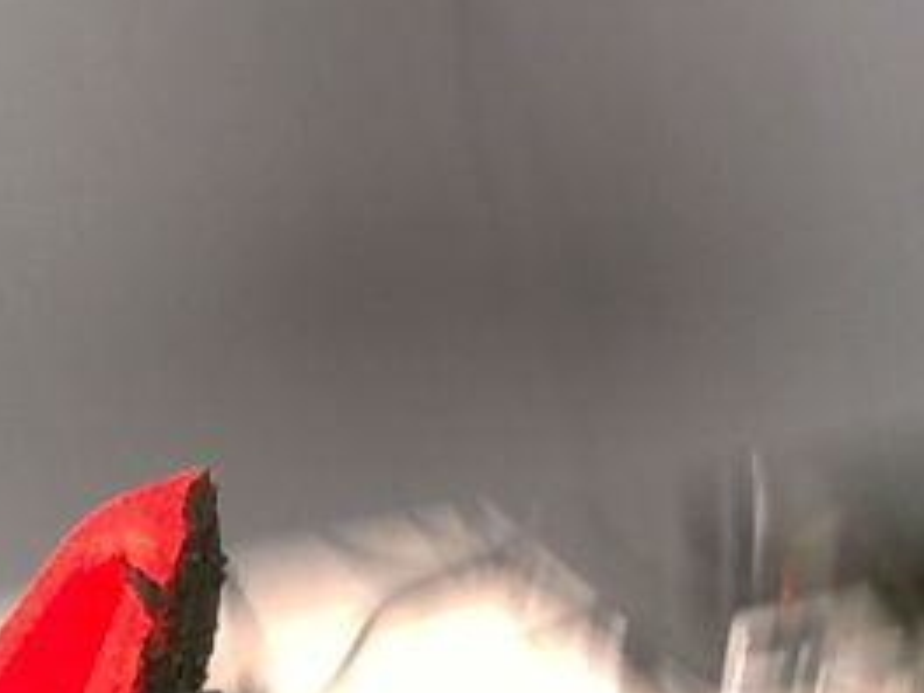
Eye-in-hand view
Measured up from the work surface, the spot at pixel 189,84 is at 0 mm.
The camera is 208 mm above the work surface.
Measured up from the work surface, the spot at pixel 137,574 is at 143 mm.
